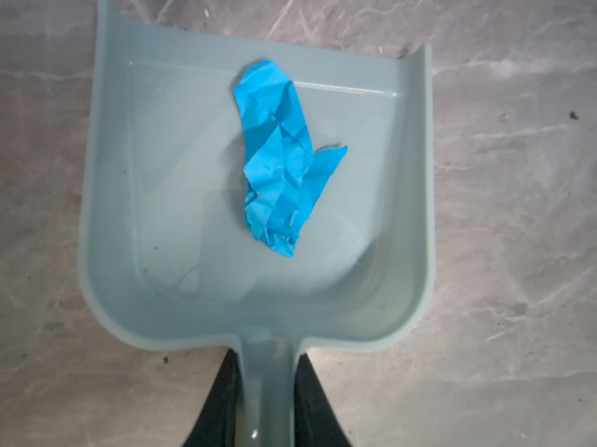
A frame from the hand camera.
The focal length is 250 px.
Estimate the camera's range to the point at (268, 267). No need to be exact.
Roughly 11 cm.
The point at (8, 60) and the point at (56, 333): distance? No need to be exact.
Roughly 10 cm.
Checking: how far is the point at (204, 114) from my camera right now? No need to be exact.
Roughly 10 cm.
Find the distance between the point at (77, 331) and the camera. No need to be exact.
Roughly 9 cm.
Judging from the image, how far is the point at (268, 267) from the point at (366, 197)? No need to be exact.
Roughly 5 cm.
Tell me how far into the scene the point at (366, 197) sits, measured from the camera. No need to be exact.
Roughly 12 cm.
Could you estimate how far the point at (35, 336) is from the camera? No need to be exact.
Roughly 9 cm.
